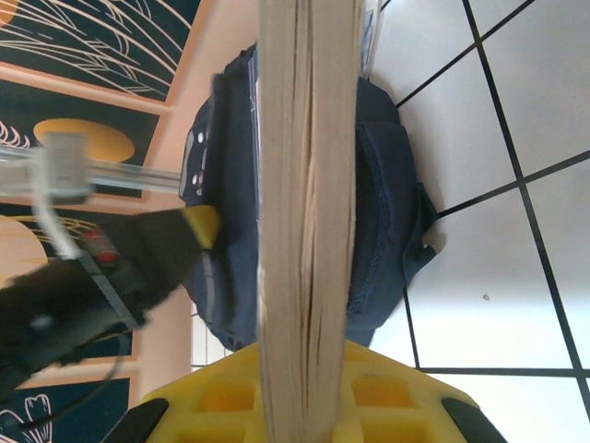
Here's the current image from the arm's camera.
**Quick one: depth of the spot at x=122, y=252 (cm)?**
22.9 centimetres

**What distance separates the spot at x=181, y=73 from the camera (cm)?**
56.4 centimetres

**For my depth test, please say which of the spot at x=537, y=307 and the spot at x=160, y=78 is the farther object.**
The spot at x=160, y=78

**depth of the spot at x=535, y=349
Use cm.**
18.9 centimetres

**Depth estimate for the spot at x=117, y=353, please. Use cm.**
72.8 centimetres

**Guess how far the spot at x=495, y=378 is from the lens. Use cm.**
20.6 centimetres

